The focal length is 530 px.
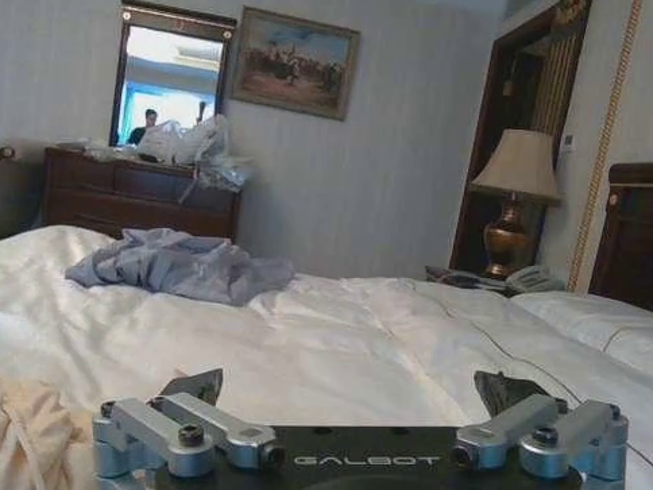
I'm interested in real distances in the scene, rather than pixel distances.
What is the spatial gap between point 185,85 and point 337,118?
41.76 inches

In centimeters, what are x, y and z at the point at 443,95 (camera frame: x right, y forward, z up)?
(83.4, 381.6, 107.0)

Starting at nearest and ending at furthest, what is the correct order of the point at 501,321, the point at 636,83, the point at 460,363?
the point at 460,363 → the point at 501,321 → the point at 636,83

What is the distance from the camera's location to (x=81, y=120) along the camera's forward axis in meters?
3.561

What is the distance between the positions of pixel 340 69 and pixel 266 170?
34.33 inches

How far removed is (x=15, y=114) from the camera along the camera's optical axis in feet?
11.514

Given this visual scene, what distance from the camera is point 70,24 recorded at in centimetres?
348.6

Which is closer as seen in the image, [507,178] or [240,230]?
[507,178]

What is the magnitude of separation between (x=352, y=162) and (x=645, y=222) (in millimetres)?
2184

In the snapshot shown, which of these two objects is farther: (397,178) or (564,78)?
(397,178)

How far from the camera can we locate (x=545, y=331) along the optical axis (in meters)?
1.184

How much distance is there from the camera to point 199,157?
3.177 metres

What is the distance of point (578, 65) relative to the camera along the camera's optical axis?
2.653 m

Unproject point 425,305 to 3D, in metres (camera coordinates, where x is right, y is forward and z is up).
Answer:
(0.247, 1.321, -0.152)

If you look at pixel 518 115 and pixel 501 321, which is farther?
pixel 518 115

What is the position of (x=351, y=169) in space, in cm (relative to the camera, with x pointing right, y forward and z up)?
(17.7, 381.4, 53.9)

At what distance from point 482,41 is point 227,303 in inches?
130.08

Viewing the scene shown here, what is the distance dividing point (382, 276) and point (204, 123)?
5.428ft

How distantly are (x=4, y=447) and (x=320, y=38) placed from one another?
11.919 feet

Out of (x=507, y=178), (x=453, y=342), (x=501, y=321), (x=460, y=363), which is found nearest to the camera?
(x=460, y=363)

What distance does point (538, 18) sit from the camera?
315.4 centimetres

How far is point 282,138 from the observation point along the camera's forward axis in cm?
373.4

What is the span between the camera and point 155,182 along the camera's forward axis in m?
3.181
